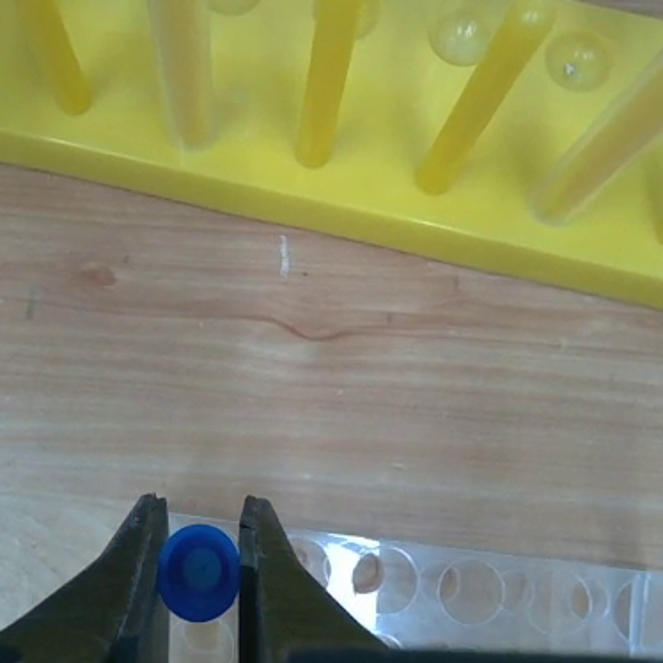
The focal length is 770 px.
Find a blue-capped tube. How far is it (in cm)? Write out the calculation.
Pixel: (199, 577)
Edge pixels: (198, 525), (198, 623)
Apparent size = 623 - 525 = 98 px
Real size ≈ 1.5 cm
Distance = focal length * real size / apparent size = 770 * 1.5 / 98 = 11.8 cm
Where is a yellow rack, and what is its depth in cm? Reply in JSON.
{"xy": [348, 195], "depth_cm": 19.7}
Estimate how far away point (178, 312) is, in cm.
20.7
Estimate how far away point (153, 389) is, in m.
0.204
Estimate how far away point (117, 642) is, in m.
0.080
